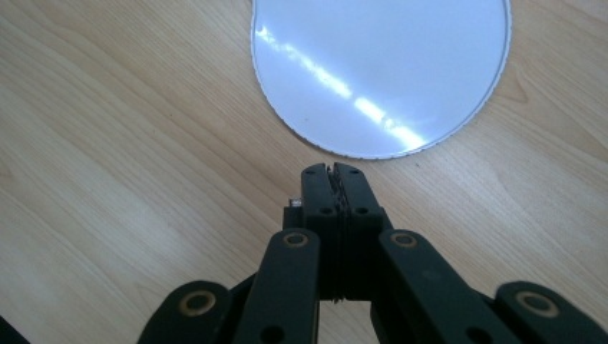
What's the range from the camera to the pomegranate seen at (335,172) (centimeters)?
not visible
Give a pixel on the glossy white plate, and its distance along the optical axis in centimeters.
(380,70), 20.9 cm
